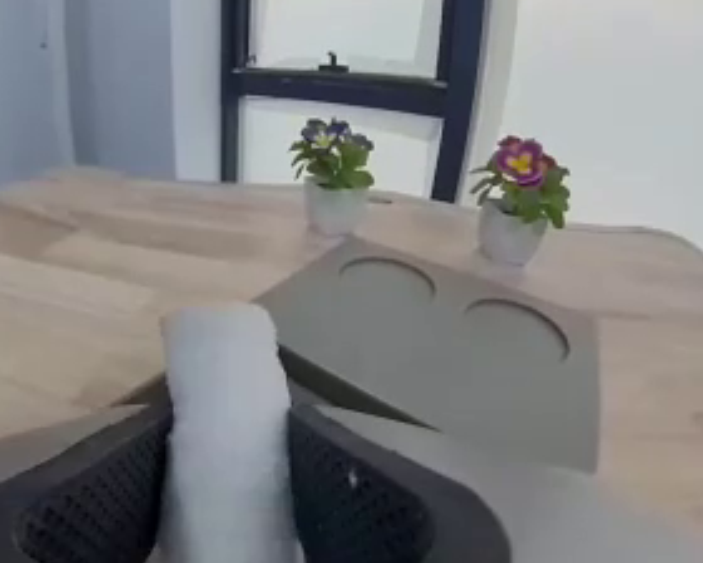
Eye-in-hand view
> Estimate the depth separation of pixel (104, 21) relative to the white roll near (222, 451).
41.6 inches
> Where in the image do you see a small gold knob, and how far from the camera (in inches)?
This photo doesn't show any small gold knob.
